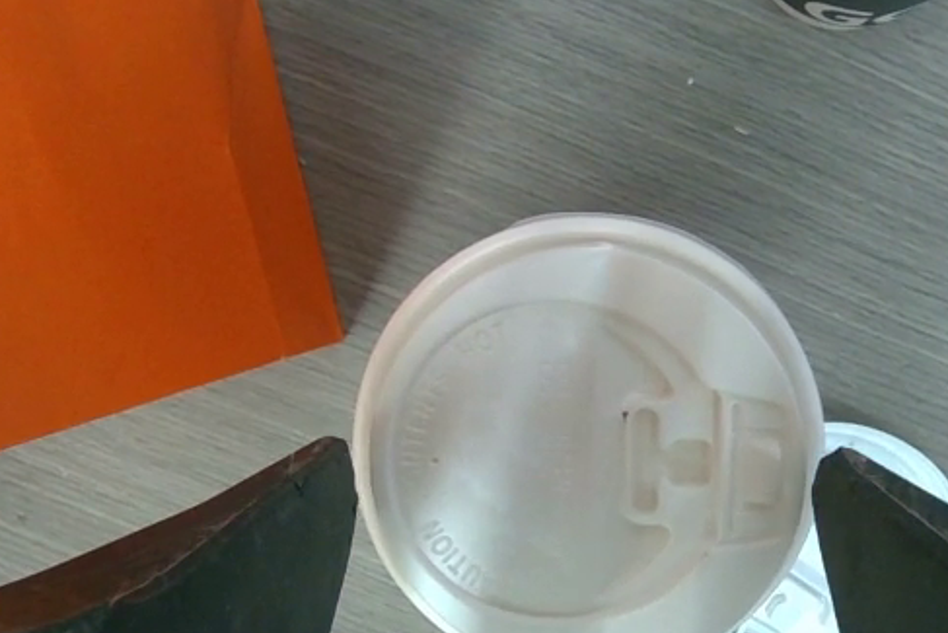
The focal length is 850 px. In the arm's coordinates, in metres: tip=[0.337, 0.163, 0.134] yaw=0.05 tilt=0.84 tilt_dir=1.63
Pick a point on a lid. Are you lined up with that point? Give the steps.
Lid: at (588, 423)
Spot straight below the gripper: (582, 465)
Gap right in the image ≈ 0.001 m
Gap up in the image ≈ 0.007 m
Image right, in the arm's axes = (cos(yaw), sin(yaw)) = (cos(0.05), sin(0.05)) = (0.999, 0.050)
Image up, in the arm's axes = (-sin(yaw), cos(yaw)) = (-0.050, 0.999)
Move = gap right × image right + gap up × image up = 0.001 × (0.999, 0.050) + 0.007 × (-0.050, 0.999) = (0.001, 0.007) m
Goal = tip + move = (0.337, 0.163) + (0.001, 0.007) = (0.338, 0.170) m
Length of the move = √(0.001² + 0.007²) = 0.007 m
Lined up (within 0.02 m)? 0.007 < 0.02, so yes
